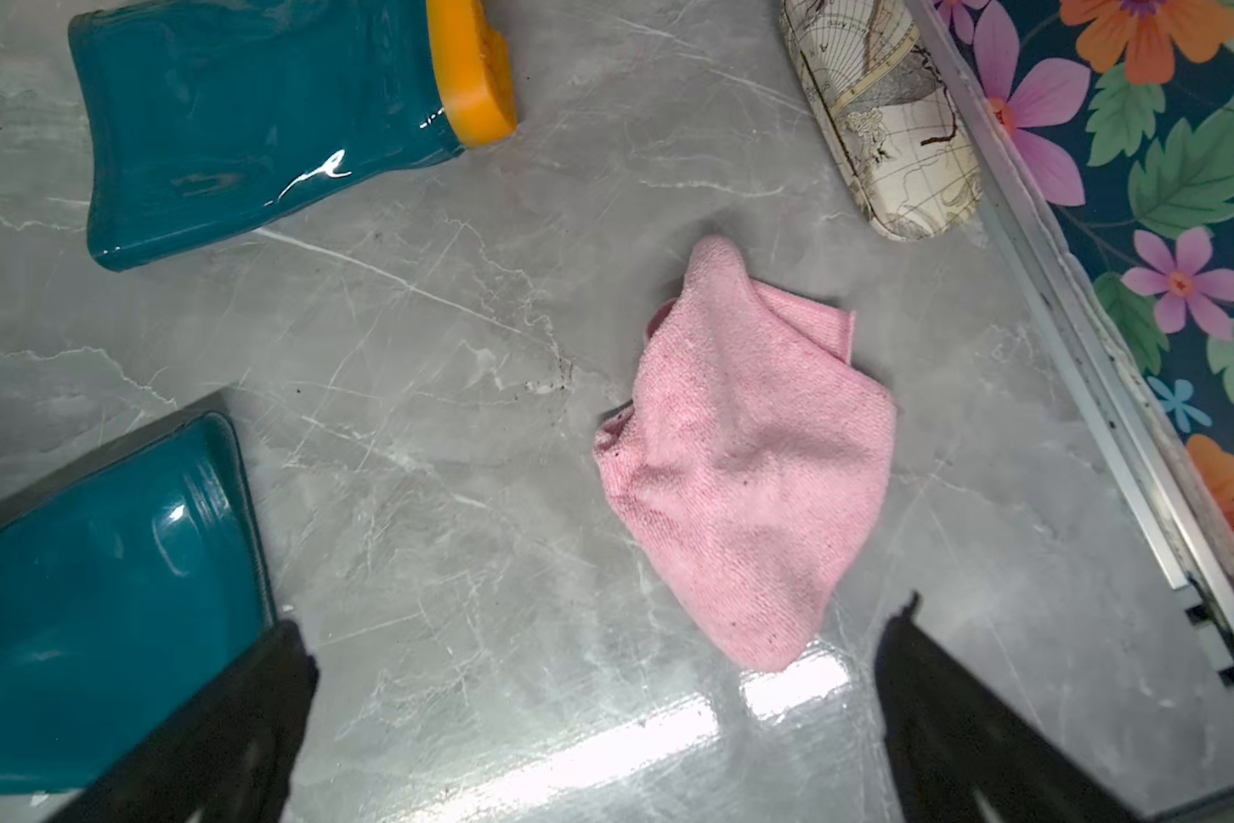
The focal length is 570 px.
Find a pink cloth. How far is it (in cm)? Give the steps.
Location: (744, 454)
Edge pixels: (675, 593), (823, 305)
Size in pixels = √((823 − 675)² + (593 − 305)²) = 324 px
Physical size ≈ 16.8 cm
Distance from the camera = focal length × physical size ÷ size in pixels = 570 × 16.8 ÷ 324 = 29.6 cm
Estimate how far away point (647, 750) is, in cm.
30.3
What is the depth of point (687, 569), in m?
0.285
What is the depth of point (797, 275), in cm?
33.2
